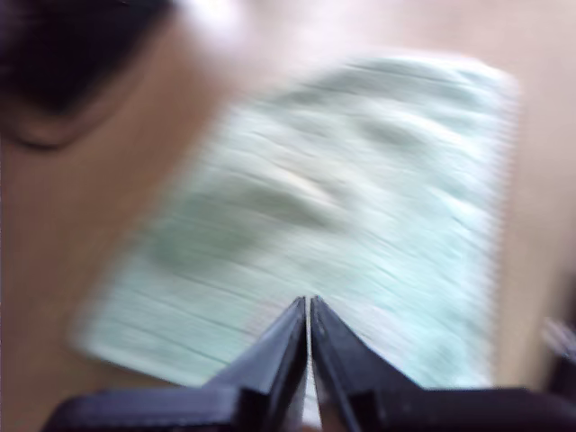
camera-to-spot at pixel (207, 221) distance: 0.311 m.
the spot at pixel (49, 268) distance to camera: 0.325 m.
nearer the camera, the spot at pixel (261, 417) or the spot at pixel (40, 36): The spot at pixel (261, 417).
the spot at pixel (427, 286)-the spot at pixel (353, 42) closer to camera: The spot at pixel (427, 286).
